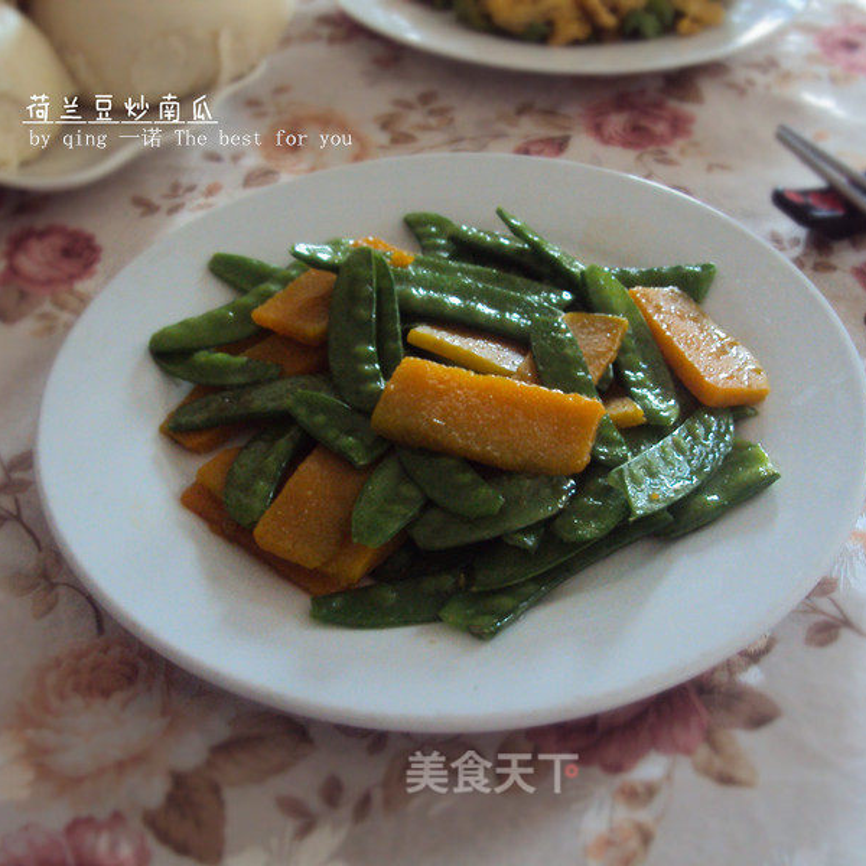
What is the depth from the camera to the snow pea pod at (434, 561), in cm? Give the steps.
Opposite edges: (372, 571), (481, 552)
True span parallel to the image plane: about 2.6 cm
Span in the image = sqrt((481 - 372)^2 + (571 - 552)^2) = 111 px
Focal length: about 1040 px
Distance = focal length * true span / span in the image = 1040 * 2.6 / 111 = 24.4 cm
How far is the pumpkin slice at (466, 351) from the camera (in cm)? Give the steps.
Opposite edges: (406, 335), (523, 364)
True span parallel to the image plane: about 3.0 cm
Span in the image = sqrt((523 - 406)^2 + (364 - 335)^2) = 121 px
Distance = focal length * true span / span in the image = 1040 * 3.0 / 121 = 25.8 cm
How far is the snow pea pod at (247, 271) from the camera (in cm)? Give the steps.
Opposite edges: (210, 259), (292, 280)
True span parallel to the image plane: about 2.4 cm
Span in the image = sqrt((292 - 210)^2 + (280 - 259)^2) = 85 px
Distance = focal length * true span / span in the image = 1040 * 2.4 / 85 = 29.4 cm
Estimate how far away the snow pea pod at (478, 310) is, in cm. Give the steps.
Opposite edges: (395, 284), (540, 315)
True span parallel to the image plane: about 3.9 cm
Span in the image = sqrt((540 - 395)^2 + (315 - 284)^2) = 148 px
Distance = focal length * true span / span in the image = 1040 * 3.9 / 148 = 27.4 cm
